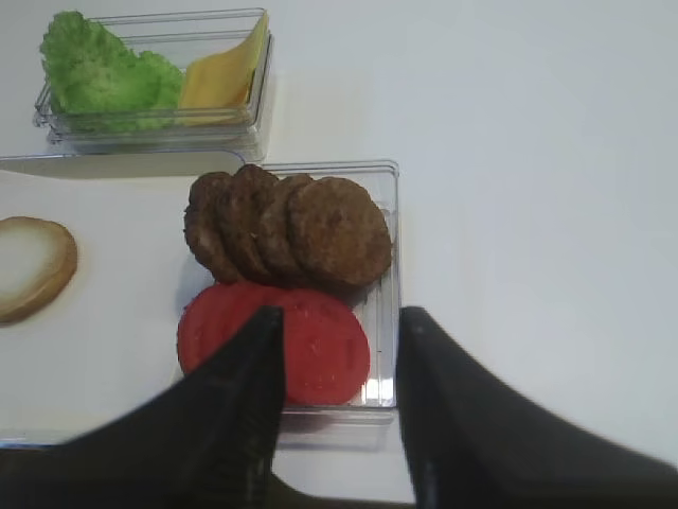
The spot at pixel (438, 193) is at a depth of 18 inches.
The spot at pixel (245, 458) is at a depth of 3 inches.
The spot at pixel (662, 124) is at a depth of 18 inches.
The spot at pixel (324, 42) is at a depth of 22 inches.
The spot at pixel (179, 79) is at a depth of 20 inches.
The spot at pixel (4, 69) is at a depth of 24 inches.
